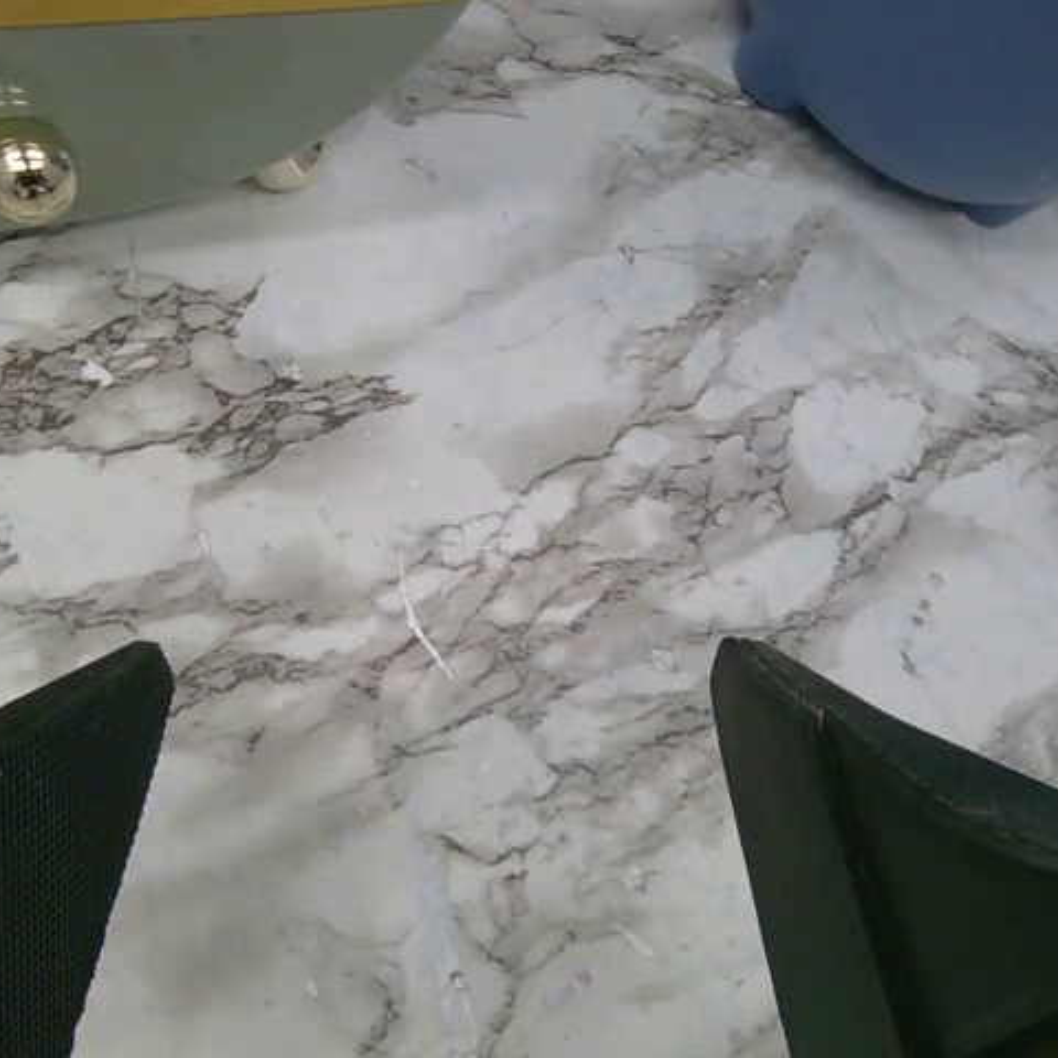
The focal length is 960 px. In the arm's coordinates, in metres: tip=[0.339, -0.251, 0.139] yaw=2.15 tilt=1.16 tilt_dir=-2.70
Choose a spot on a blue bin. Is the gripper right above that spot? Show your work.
Blue bin: pixel (999, 100)
Spot straight below the gripper: (308, 723)
Error right in the image ≈ 0.212 m
Error up in the image ≈ 0.207 m
Image right, in the arm's axes = (cos(yaw), sin(yaw)) = (cos(2.15), sin(2.15)) = (-0.547, 0.837)
Image up, in the arm's axes = (-sin(yaw), cos(yaw)) = (-0.837, -0.547)
Move = error right · image right + error up · image up = 0.212 · (-0.547, 0.837) + 0.207 · (-0.837, -0.547) = (-0.289, 0.064) m
Goal = tip + move = (0.339, -0.251) + (-0.289, 0.064) = (0.050, -0.187) m
Distance to move = √((-0.289)² + 0.064²) = 0.296 m
Lined up (within 0.02 m)? 0.296 ≥ 0.02, so no
